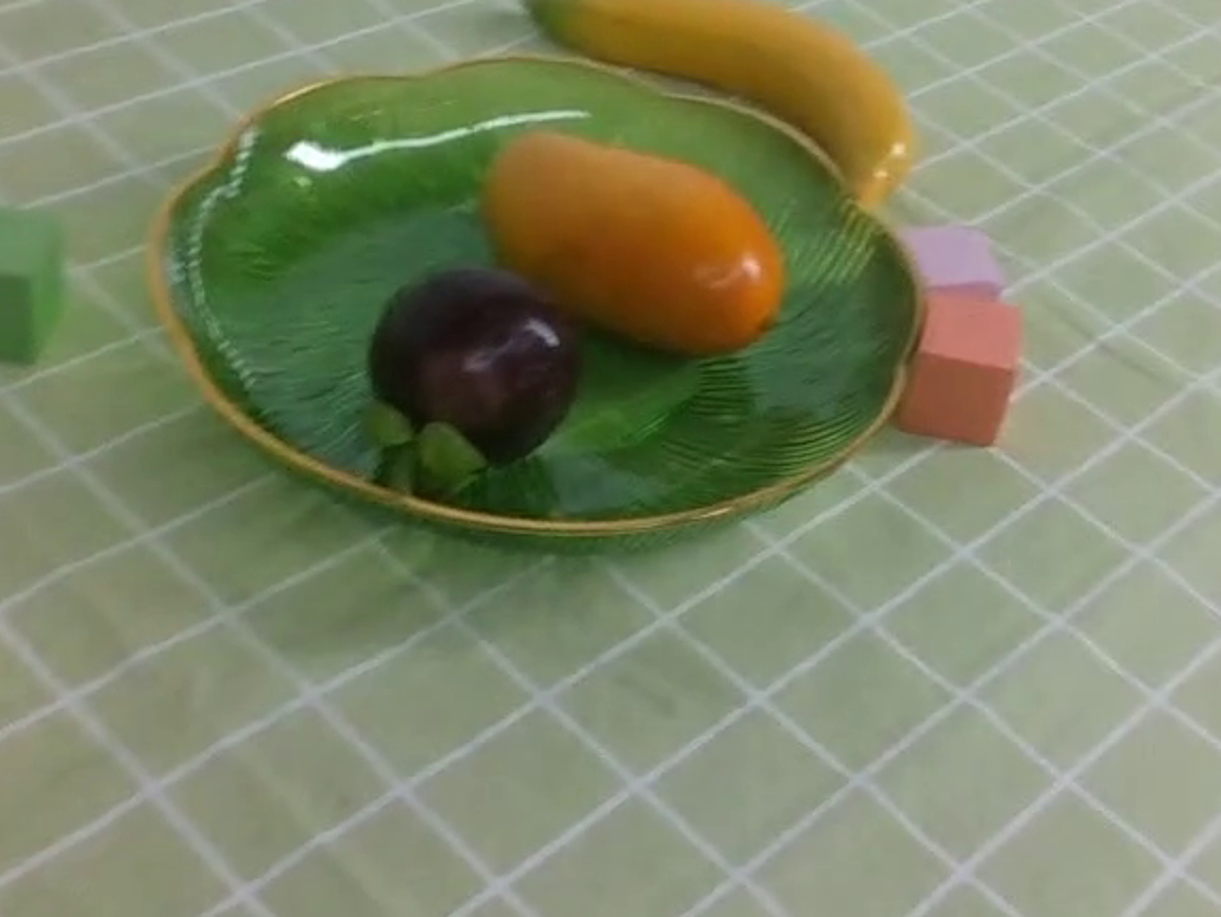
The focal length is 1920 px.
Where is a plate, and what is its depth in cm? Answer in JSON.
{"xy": [328, 213], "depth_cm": 67.5}
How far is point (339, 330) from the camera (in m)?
0.645
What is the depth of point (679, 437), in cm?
63.6
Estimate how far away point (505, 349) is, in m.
0.571
